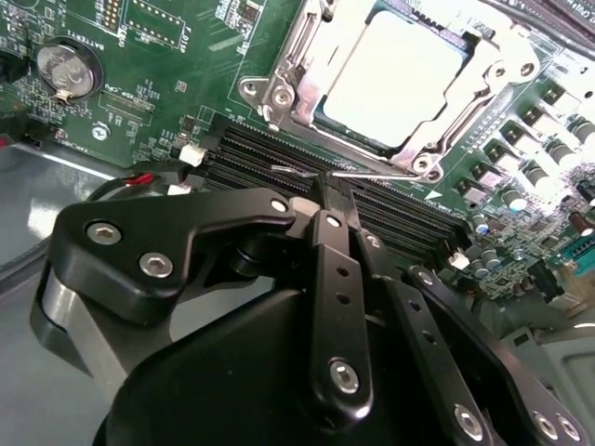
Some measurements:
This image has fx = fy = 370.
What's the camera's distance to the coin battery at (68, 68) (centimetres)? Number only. 13.8
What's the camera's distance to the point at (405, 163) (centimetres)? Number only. 16.5
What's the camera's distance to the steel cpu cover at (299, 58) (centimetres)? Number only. 13.4
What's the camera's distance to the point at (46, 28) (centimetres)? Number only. 13.4
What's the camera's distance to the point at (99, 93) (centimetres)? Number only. 15.0
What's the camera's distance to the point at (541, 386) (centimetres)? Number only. 8.9
